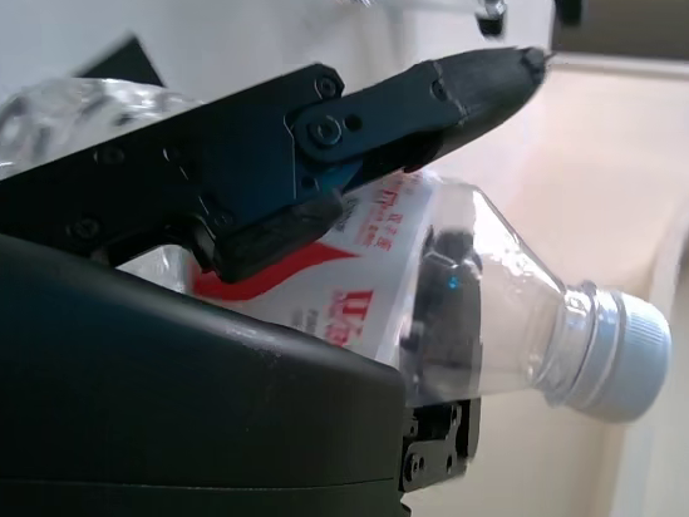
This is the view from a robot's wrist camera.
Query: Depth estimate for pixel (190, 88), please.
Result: 0.21 meters
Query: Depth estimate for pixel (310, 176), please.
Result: 0.08 meters
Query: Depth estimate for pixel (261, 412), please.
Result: 0.06 meters
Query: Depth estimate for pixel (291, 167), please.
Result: 0.08 meters
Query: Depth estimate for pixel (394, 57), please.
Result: 0.34 meters
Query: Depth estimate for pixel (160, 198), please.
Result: 0.07 meters
